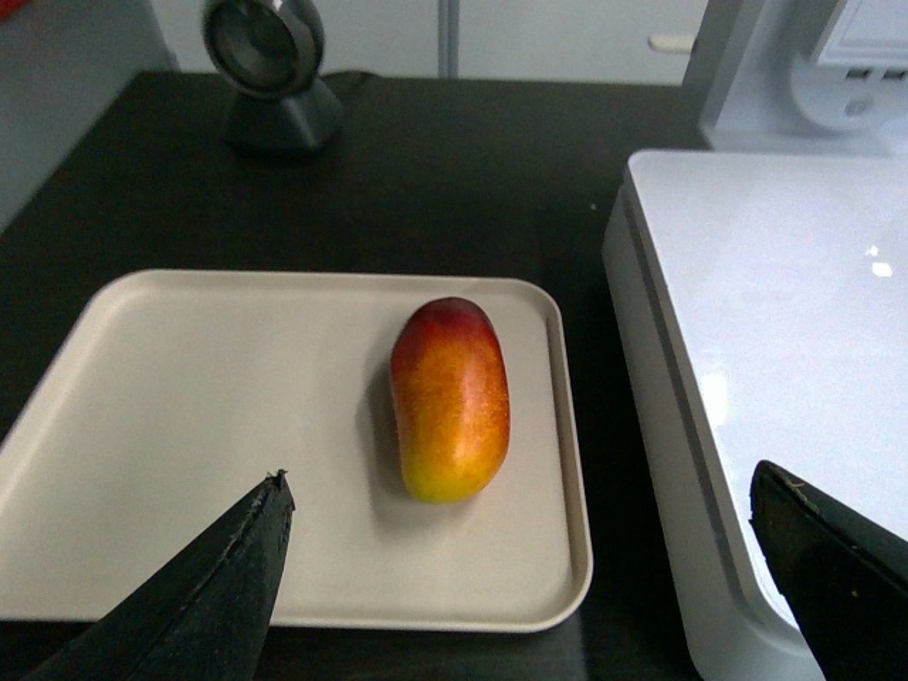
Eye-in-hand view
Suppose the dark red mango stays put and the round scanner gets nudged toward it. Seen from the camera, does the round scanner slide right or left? right
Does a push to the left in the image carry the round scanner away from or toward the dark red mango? away from
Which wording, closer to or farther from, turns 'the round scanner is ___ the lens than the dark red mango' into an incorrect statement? closer to
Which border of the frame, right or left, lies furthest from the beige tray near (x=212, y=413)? right
